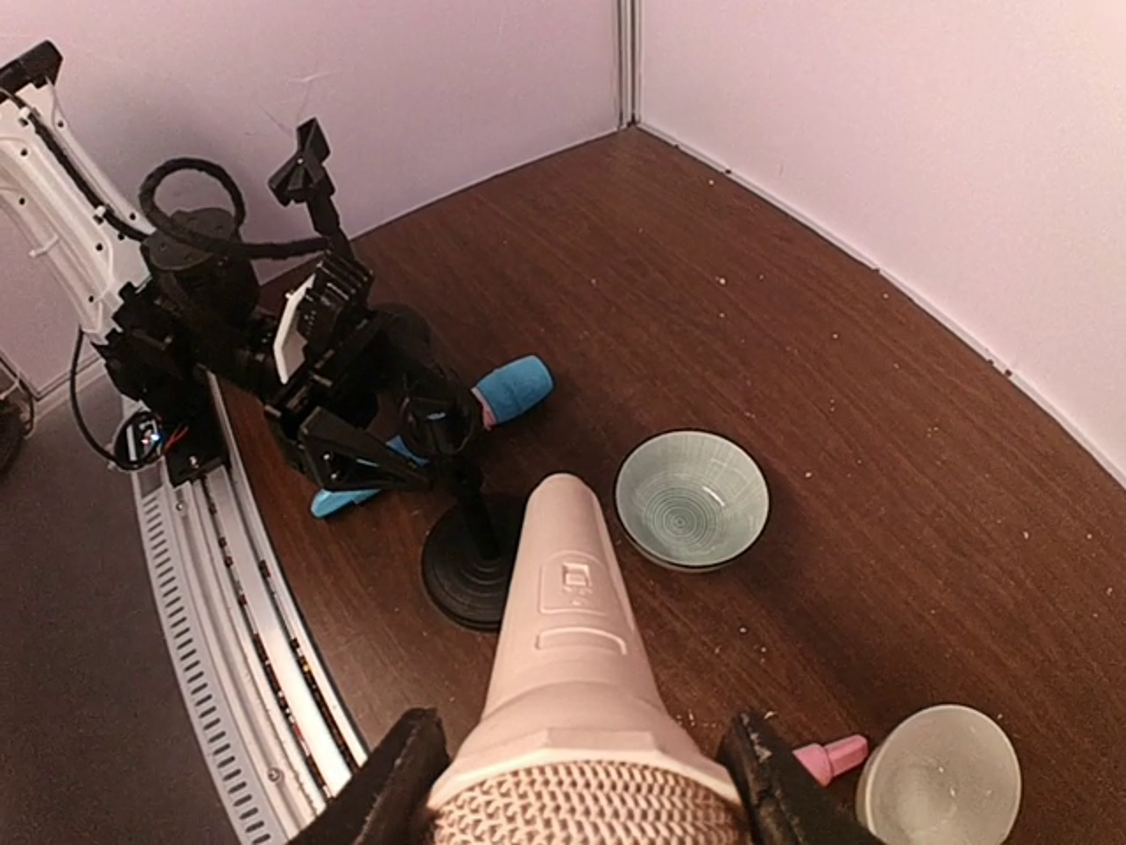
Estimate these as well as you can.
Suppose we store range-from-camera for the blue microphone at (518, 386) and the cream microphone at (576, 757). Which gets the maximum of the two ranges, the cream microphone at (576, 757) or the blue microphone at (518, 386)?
The blue microphone
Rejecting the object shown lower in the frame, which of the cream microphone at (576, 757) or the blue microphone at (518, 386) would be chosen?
The blue microphone
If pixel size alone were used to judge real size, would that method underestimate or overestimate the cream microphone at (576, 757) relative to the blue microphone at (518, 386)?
Overestimate
